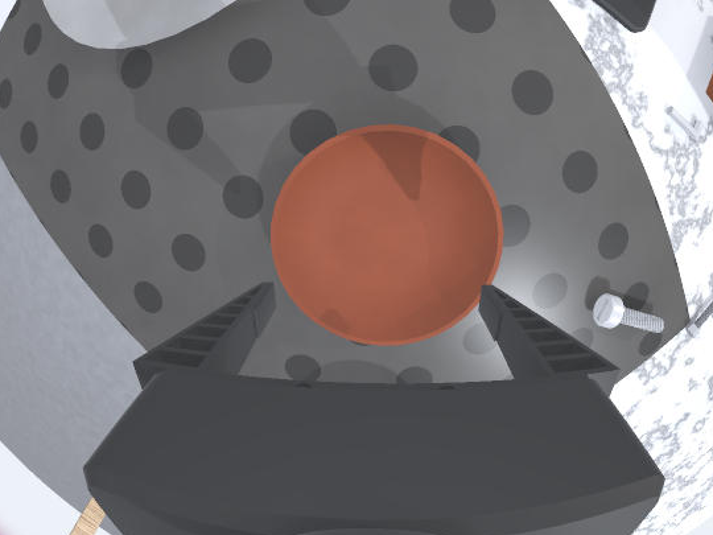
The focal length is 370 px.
viewer distance to the bowl at (386,234):
20.6 cm
the bowl at (386,234) distance from the bolt at (614,312):
16.0 cm
range to the bolt at (614,312):
19.8 cm
the spot at pixel (174,193) vs the spot at pixel (530,40) depth delta:
4.9 cm
the hex key at (685,126) depth estimate:
15.9 cm
camera-to-spot at pixel (586,159) distance:
18.3 cm
lens-to-spot at pixel (295,213) distance:
19.2 cm
